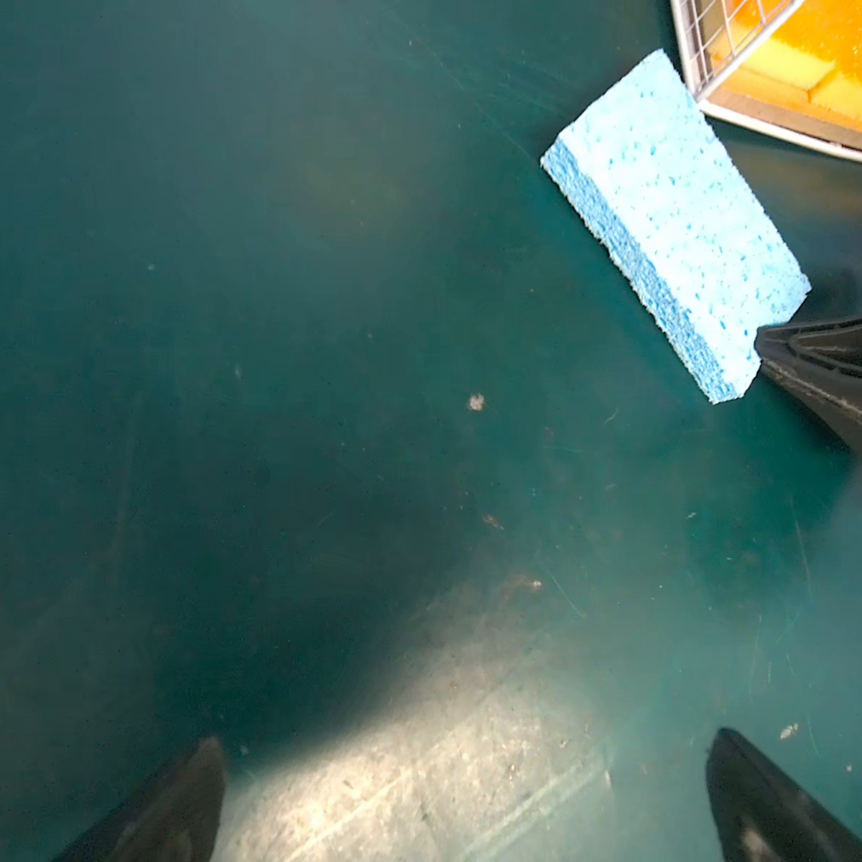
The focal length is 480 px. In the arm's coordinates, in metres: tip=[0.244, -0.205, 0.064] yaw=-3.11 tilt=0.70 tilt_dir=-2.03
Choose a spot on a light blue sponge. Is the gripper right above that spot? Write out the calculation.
Light blue sponge: pixel (672, 223)
Where the gripper would land: (391, 679)
Gap right in the picture ~ 0.103 m
Gap up in the picture ~ 0.151 m
Picture right, in the arm's axes = (cos(yaw), sin(yaw)) = (cos(-3.11), sin(-3.11)) = (-1.000, -0.032)
Picture up, in the arm's axes = (-sin(yaw), cos(yaw)) = (0.032, -1.000)
Move = gap right * picture right + gap up * picture up = 0.103 * (-1.000, -0.032) + 0.151 * (0.032, -1.000) = (-0.098, -0.154) m
Goal = tip + move = (0.244, -0.205) + (-0.098, -0.154) = (0.146, -0.359) m
Length of the move = sqrt((-0.098)**2 + (-0.154)**2) = 0.183 m
Lined up (within 0.02 m)? 0.183 >= 0.02, so no
